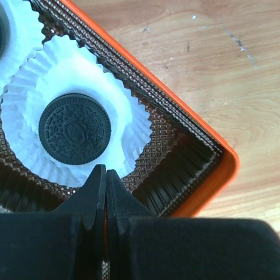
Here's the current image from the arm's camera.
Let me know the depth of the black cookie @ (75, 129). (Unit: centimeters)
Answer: 15.6 cm
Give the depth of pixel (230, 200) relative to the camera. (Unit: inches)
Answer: 8.6 in
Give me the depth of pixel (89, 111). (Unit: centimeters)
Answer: 15.6 cm
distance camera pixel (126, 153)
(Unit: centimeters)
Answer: 17.4 cm
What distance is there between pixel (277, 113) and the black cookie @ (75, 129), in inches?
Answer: 5.8 in
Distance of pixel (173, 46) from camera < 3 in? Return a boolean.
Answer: false
